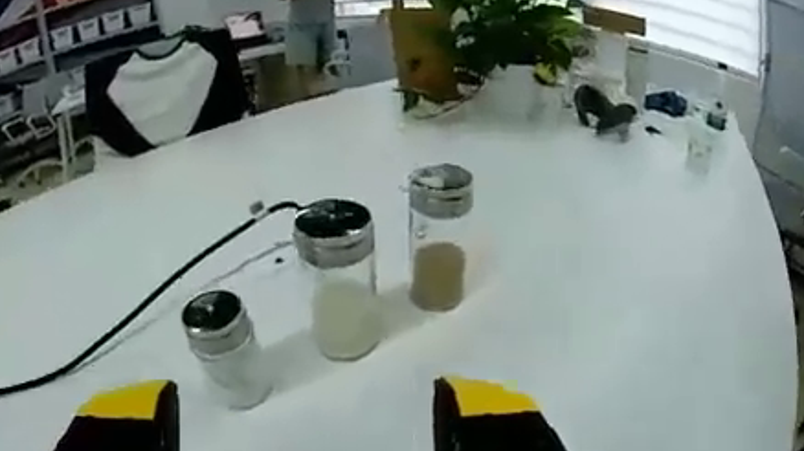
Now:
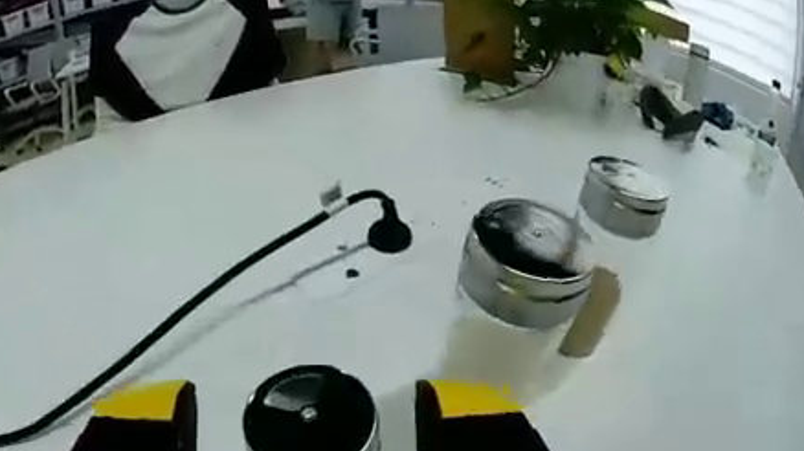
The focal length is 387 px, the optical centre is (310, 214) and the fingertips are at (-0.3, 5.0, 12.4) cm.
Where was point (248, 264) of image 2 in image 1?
[203, 257]
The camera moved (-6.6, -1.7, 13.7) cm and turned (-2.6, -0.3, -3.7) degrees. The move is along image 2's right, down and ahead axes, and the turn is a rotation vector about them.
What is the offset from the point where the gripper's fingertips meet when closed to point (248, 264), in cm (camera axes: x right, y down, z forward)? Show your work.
Match in image 1: (203, 257)
Lens distortion: too large to triangulate
Depth ≈ 25.2 cm
Right of the camera ≈ -4.1 cm
Down from the camera ≈ 3.4 cm
Offset = (right, down, depth) - fingertips = (-4.1, 3.4, 25.2) - (-0.3, 5.0, 12.4) = (-3.8, -1.6, 12.8) cm
Would closing now pinch that exact spot? no
